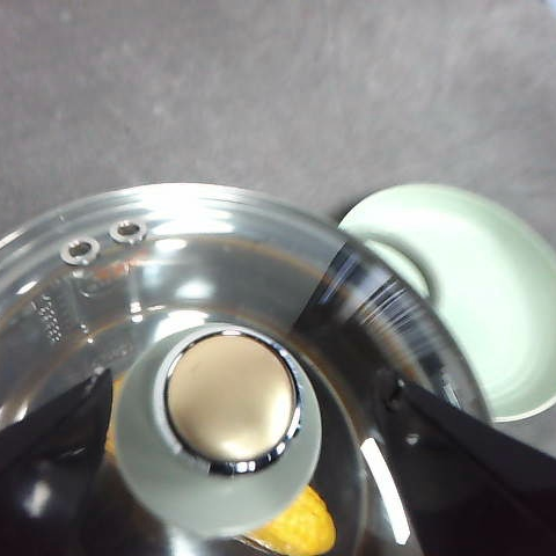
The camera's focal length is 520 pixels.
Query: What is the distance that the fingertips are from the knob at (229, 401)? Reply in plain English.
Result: The knob at (229, 401) lies roughly 26 mm from the fingertips.
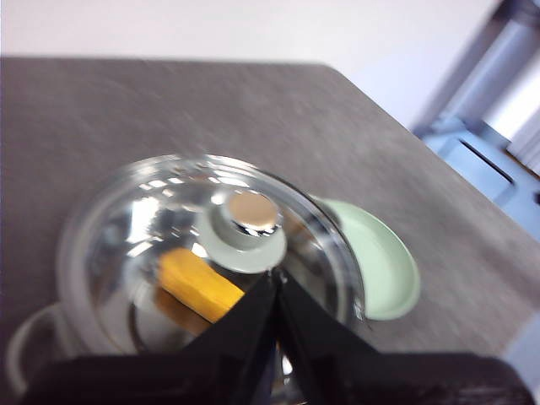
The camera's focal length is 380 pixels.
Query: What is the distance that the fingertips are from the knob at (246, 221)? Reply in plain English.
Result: The knob at (246, 221) lies roughly 129 mm from the fingertips.
